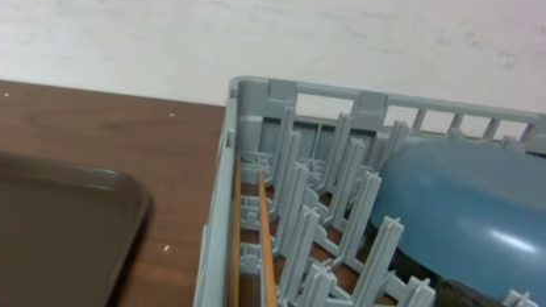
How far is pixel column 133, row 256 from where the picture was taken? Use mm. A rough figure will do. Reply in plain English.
Pixel column 133, row 256 sits 328 mm from the camera.
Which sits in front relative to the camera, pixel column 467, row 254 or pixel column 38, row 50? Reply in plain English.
Between pixel column 467, row 254 and pixel column 38, row 50, the one closer to the camera is pixel column 467, row 254.
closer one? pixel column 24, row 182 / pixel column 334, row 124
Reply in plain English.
Comparing pixel column 24, row 182 with pixel column 334, row 124, the nearer to the camera is pixel column 24, row 182.
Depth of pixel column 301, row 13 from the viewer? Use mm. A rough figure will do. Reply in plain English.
Pixel column 301, row 13 sits 552 mm from the camera.
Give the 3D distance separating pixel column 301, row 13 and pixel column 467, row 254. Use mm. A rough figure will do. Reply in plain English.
Taking depth into account, pixel column 301, row 13 and pixel column 467, row 254 are 376 mm apart.
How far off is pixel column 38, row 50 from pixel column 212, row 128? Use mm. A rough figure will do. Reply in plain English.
Pixel column 38, row 50 lies at a distance from pixel column 212, row 128 of about 263 mm.
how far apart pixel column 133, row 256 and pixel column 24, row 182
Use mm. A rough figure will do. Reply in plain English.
The estimated distance from pixel column 24, row 182 to pixel column 133, row 256 is 145 mm.
